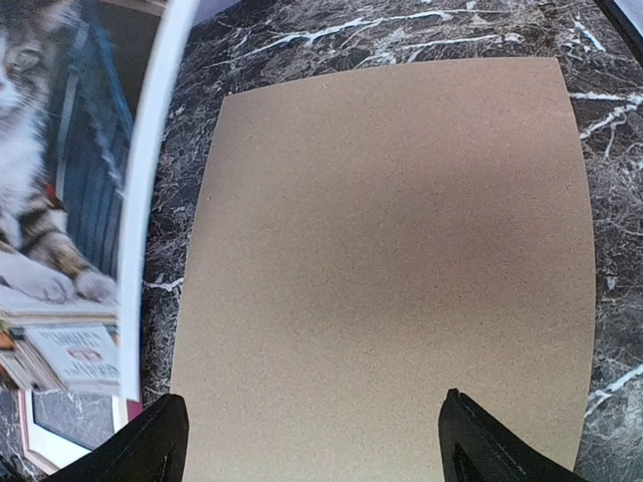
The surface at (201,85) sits 352 millimetres from the camera.
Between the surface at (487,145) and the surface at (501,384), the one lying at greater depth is the surface at (487,145).
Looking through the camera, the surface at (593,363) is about 147 millimetres away.
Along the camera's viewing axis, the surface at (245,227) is 268 millimetres out.
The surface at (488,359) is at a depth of 174 millimetres.
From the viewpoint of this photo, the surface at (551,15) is 202 millimetres away.
